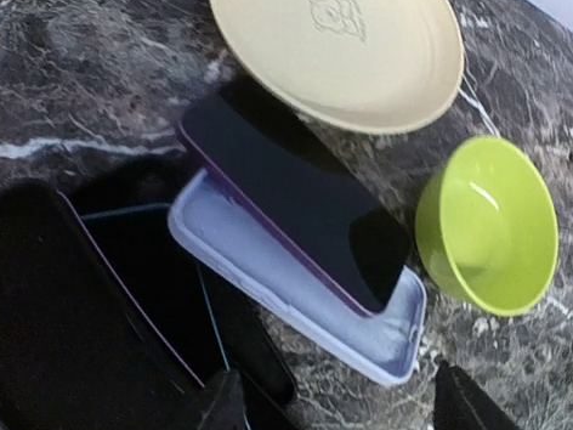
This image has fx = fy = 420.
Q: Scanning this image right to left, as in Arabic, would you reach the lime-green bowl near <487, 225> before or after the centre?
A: before
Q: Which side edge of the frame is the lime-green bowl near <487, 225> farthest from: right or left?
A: left
